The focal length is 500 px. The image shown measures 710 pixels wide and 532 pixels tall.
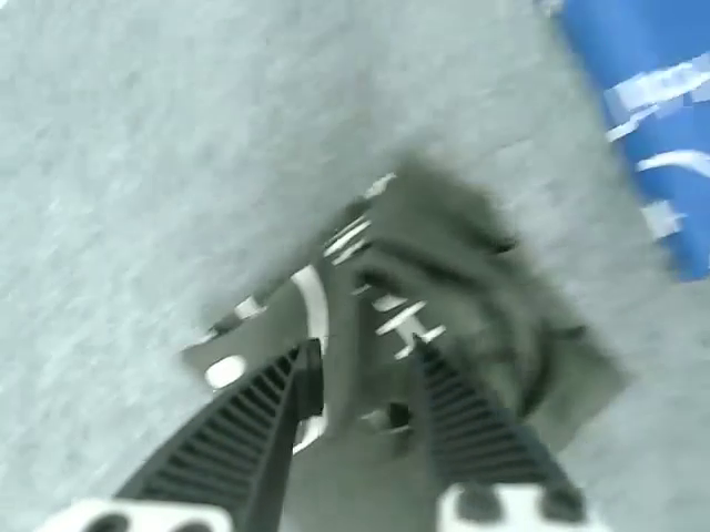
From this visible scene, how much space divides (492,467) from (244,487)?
0.135 feet

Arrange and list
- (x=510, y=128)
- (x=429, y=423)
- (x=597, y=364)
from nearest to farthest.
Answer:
(x=429, y=423) < (x=597, y=364) < (x=510, y=128)

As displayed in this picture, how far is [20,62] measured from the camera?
11.06 inches

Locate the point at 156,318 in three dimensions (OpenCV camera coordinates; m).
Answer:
(-0.098, 0.026, 0.250)

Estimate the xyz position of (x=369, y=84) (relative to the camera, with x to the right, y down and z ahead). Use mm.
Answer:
(8, -92, 252)

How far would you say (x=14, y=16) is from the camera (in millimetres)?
285

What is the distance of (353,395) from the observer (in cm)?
21.8

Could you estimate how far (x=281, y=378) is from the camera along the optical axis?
0.371 feet

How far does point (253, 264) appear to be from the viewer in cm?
24.8

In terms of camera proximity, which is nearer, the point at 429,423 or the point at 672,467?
the point at 429,423

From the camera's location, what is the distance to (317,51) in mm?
258

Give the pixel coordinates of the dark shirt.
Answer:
[465,255]

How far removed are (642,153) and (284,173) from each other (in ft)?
0.536

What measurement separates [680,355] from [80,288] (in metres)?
0.286

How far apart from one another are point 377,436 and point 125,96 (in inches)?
8.55

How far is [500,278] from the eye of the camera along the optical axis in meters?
0.219

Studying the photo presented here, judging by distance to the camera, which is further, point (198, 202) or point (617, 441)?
point (198, 202)

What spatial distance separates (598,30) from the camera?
0.726 feet
